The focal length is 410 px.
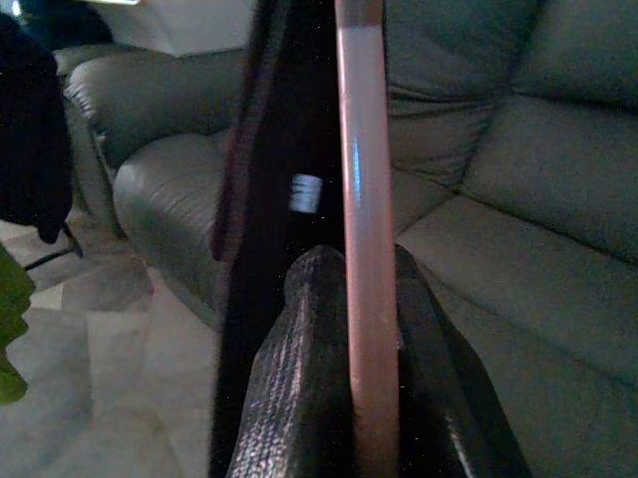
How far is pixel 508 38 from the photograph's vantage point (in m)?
0.784

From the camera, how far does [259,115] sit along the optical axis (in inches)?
3.71

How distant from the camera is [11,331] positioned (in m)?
0.744

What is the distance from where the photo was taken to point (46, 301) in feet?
3.399

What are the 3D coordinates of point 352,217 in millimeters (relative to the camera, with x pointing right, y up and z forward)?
(5, 3, 61)

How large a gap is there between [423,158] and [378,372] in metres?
0.850

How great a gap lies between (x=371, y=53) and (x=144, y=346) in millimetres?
1023

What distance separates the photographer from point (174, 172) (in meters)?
0.765

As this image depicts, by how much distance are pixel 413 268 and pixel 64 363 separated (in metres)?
1.060

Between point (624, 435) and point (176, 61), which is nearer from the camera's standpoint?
point (624, 435)

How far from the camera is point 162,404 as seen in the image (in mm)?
849

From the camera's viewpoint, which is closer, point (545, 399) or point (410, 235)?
point (545, 399)

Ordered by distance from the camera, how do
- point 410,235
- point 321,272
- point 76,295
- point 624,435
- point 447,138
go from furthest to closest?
point 76,295, point 447,138, point 410,235, point 624,435, point 321,272

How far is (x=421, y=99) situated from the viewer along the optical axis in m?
0.847

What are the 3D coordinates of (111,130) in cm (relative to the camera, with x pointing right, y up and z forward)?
(-40.8, 20.7, 78.7)

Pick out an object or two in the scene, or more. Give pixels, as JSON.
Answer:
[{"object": "pink hanger", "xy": [363, 249]}]

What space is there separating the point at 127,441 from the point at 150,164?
55.7 centimetres

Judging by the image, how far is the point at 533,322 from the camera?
0.559 m
